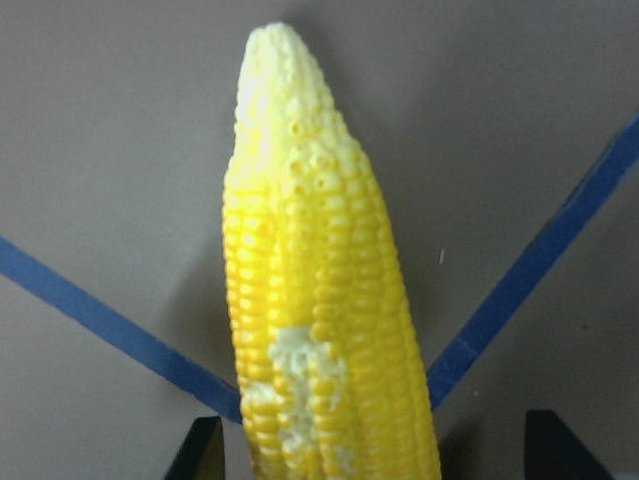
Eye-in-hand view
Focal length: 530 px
From the viewpoint of this photo, the point at (170,209) is 6.2 in away.
The distance from the camera to the point at (179,117) is 6.0 in.
Looking through the camera, the point at (19,190) is about 6.2 in away.
Looking at the point at (330,358) and the point at (223,1), what sits nearer the lens is the point at (330,358).
